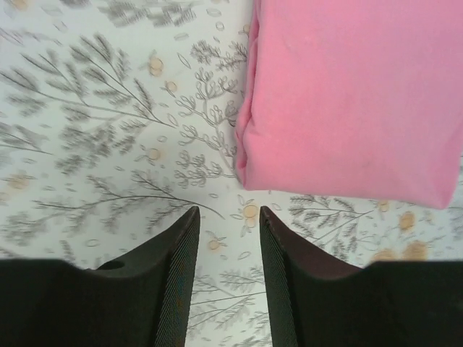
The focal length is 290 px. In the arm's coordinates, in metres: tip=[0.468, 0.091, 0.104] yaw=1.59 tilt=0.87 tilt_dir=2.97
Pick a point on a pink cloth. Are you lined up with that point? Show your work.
Pink cloth: pixel (351, 111)
Going straight down, the gripper lands at: (207, 197)
Error right in the picture ≈ 0.109 m
Error up in the picture ≈ 0.068 m
Picture right, in the arm's axes = (cos(yaw), sin(yaw)) = (cos(1.59), sin(1.59)) = (-0.019, 1.000)
Picture up, in the arm's axes = (-sin(yaw), cos(yaw)) = (-1.000, -0.019)
Move = error right * picture right + error up * picture up = 0.109 * (-0.019, 1.000) + 0.068 * (-1.000, -0.019) = (-0.070, 0.108) m
New position = tip + move = (0.468, 0.091) + (-0.070, 0.108) = (0.398, 0.199) m
Distance to move = sqrt((-0.070)^2 + 0.108^2) = 0.129 m
Lined up (within 0.02 m)? 0.129 >= 0.02, so no
